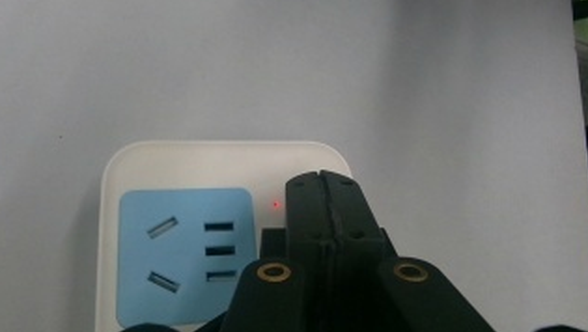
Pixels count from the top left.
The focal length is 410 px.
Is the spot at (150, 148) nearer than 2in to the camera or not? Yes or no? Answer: No.
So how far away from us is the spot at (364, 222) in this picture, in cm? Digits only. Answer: 8.0
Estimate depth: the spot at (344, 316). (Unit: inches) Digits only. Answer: 3.0
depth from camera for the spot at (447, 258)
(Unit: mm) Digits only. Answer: 151
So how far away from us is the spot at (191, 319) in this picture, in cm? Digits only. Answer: 9.5
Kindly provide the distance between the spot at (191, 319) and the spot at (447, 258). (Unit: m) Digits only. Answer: 0.099
